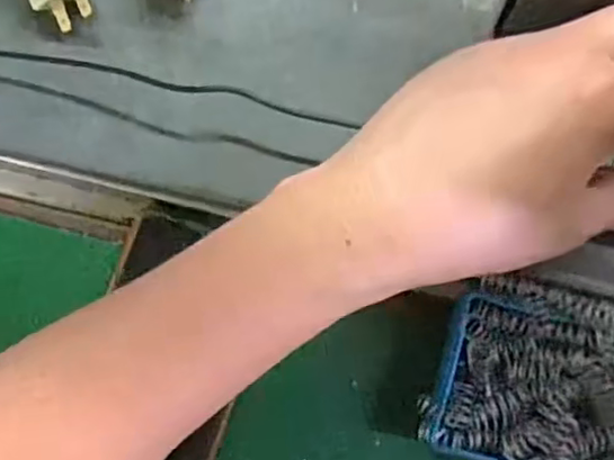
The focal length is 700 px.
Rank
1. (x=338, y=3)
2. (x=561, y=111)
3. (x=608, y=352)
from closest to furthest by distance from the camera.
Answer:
(x=561, y=111)
(x=608, y=352)
(x=338, y=3)

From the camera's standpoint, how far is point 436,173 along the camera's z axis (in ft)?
0.714

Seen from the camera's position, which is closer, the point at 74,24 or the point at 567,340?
the point at 567,340

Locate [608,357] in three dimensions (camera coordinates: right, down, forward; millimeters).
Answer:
(120, 52, 291)

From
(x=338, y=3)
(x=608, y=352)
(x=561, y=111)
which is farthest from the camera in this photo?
(x=338, y=3)

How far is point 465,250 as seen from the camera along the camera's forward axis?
8.75 inches

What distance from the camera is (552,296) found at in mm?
301

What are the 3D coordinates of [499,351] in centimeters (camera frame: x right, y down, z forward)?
(7.9, 5.2, 29.8)

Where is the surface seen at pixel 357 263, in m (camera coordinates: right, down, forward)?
(0.015, 0.011, 0.218)

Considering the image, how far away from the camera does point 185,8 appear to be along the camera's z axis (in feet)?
1.080

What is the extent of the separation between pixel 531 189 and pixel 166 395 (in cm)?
13.2

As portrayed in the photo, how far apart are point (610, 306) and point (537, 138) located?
113mm

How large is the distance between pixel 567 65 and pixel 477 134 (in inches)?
1.36

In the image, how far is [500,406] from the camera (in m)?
0.297

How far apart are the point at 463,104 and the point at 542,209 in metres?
0.041

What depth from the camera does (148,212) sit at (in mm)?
339

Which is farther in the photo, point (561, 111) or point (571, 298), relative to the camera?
point (571, 298)

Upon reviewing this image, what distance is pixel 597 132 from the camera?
0.748 ft

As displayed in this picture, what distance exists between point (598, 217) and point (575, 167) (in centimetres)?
3.0

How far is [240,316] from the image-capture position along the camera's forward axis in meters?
0.229

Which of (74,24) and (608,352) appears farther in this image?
(74,24)

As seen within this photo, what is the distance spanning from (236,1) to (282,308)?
6.53 inches

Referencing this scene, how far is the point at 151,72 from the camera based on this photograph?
1.058 feet
